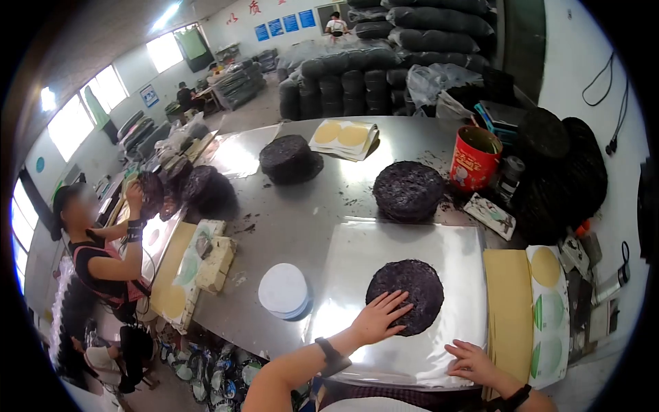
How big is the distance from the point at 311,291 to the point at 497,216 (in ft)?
2.068

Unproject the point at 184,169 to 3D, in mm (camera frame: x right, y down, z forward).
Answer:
(-890, -242, 1009)

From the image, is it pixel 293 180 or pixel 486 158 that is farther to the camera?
pixel 293 180

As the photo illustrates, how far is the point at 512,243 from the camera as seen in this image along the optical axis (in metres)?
0.481

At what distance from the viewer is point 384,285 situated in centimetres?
51.4

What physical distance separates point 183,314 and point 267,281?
35.8 cm

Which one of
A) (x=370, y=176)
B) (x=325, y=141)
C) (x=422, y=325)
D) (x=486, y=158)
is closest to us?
(x=422, y=325)

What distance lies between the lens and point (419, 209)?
548 mm

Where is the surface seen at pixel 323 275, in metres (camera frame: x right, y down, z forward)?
(-0.029, 0.182, 0.569)

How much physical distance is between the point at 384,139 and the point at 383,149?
0.200ft

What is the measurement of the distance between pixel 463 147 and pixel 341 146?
51.1cm

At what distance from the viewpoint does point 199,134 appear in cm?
144.2

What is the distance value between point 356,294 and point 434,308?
0.673ft

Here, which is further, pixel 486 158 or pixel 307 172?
pixel 307 172

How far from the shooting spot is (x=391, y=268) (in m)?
0.531

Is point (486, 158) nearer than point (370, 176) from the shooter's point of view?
Yes

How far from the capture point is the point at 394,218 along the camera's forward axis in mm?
609

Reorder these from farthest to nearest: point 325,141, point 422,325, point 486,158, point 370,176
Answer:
point 325,141 → point 370,176 → point 486,158 → point 422,325

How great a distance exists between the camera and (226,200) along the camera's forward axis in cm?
86.7

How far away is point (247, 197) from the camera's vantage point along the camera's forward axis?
0.853 metres

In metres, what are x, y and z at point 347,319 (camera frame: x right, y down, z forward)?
(0.034, 0.273, 0.473)

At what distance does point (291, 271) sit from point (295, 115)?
177.1cm

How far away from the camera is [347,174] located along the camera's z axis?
2.653 feet
